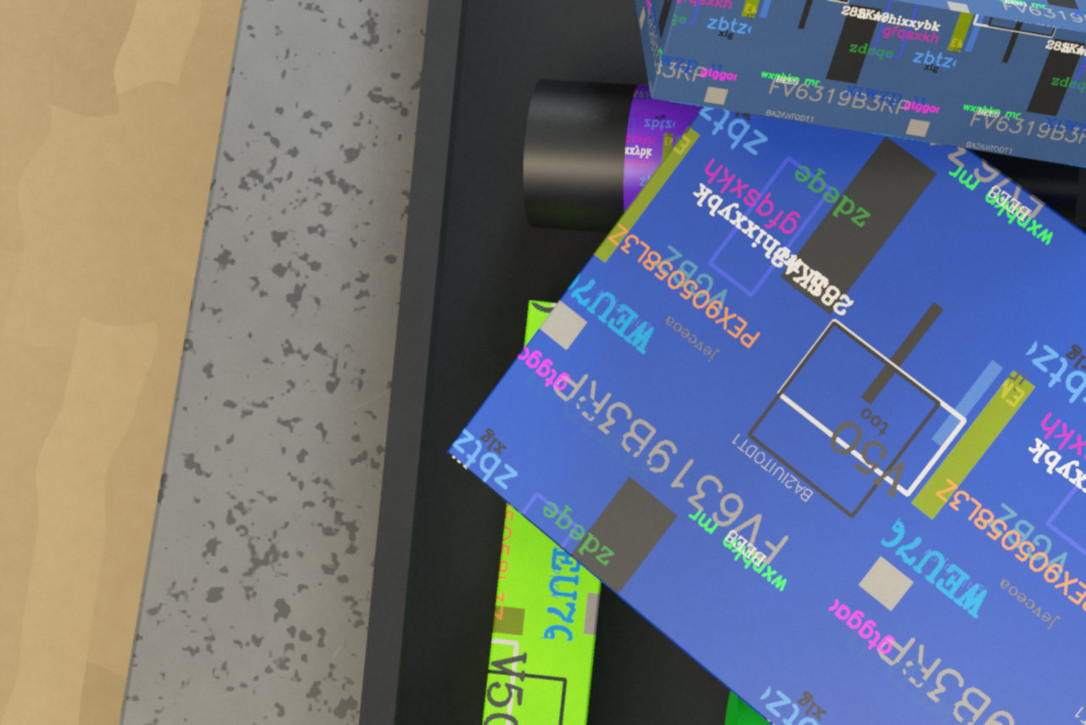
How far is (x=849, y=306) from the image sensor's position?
2.974 ft

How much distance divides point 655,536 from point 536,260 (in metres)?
0.176

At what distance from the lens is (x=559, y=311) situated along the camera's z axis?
0.942m

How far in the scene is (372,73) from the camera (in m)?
1.070

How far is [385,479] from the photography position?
3.167 feet

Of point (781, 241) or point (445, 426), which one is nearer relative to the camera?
point (781, 241)

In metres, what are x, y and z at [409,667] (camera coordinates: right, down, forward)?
(-0.054, 0.124, 1.025)

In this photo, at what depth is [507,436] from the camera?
3.097 feet

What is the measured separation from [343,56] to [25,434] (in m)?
0.931

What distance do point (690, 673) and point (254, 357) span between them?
222 mm

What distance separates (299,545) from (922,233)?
29.7cm

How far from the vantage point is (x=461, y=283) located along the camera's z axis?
1052 millimetres

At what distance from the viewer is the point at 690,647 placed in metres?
0.914

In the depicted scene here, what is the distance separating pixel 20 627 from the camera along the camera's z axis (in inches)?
74.94

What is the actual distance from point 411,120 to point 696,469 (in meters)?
0.233

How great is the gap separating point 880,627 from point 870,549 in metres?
0.028

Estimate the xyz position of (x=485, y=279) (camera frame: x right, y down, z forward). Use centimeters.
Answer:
(-2.4, -3.4, 105.3)

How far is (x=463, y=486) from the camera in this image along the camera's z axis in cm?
103.8

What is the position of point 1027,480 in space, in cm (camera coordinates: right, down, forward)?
(16.9, 4.1, 88.0)

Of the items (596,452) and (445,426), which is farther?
(445,426)

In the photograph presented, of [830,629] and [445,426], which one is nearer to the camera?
[830,629]
